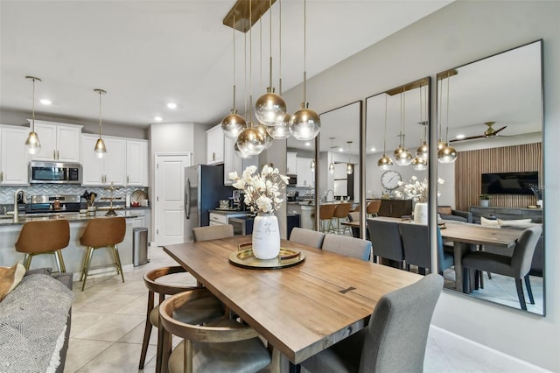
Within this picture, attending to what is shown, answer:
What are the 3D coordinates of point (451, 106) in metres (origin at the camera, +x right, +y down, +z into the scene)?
(1.42, -0.66, 2.16)

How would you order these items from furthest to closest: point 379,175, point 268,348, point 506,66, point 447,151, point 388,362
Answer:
point 379,175 > point 447,151 > point 506,66 > point 268,348 > point 388,362

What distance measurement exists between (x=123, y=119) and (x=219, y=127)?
7.18 ft

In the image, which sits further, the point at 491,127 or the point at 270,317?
the point at 491,127

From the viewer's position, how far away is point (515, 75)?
5.96ft

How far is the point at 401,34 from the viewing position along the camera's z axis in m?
2.48

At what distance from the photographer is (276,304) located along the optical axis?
1.13 m

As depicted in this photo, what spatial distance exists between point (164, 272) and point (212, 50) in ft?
7.73

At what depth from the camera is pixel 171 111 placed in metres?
5.07

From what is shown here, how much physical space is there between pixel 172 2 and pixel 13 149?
4793 mm

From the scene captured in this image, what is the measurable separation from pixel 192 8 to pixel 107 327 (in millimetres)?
2946

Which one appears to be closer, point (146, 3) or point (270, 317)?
point (270, 317)

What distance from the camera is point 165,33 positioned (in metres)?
2.57

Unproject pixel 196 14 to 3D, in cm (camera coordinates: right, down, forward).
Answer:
(-74, -151, 229)

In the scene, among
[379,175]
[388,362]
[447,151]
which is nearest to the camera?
[388,362]

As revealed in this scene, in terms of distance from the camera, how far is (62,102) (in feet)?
14.9

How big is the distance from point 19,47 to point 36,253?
2262 mm

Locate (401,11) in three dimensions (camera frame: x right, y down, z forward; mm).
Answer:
(1034, -1490, 2225)

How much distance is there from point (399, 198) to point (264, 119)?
1646mm

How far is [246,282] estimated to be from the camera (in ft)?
4.56

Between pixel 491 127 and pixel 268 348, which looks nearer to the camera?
pixel 268 348

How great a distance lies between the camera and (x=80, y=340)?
219 centimetres

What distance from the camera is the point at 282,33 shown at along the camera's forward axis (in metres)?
2.57
